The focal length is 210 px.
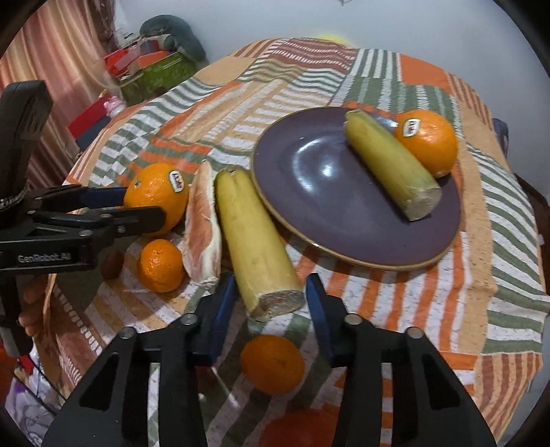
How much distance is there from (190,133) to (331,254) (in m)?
0.219

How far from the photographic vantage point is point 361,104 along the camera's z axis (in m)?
0.245

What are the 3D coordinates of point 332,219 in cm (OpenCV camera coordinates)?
(4.4, -0.6, 14.2)

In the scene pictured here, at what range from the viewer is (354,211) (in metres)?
0.145

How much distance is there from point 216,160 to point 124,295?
14.8 centimetres

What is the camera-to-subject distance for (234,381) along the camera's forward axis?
0.319ft

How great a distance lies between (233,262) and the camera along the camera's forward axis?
0.115 meters

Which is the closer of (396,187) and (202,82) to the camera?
(396,187)

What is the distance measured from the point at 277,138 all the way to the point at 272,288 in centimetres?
14.0

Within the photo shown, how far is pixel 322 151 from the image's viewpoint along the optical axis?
18.2 centimetres

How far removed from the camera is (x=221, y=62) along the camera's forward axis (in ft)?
1.184

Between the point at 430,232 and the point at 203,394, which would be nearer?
the point at 203,394

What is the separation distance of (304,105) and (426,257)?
0.240m

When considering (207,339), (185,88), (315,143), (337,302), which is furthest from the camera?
(185,88)

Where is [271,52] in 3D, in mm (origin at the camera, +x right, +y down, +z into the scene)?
(6, -382, 348)

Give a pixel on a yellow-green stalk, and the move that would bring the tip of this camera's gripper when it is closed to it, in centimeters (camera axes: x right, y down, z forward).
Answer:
(254, 240), offset (-0.9, -3.0, -1.4)

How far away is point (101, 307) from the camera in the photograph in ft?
0.407

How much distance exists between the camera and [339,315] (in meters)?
0.080
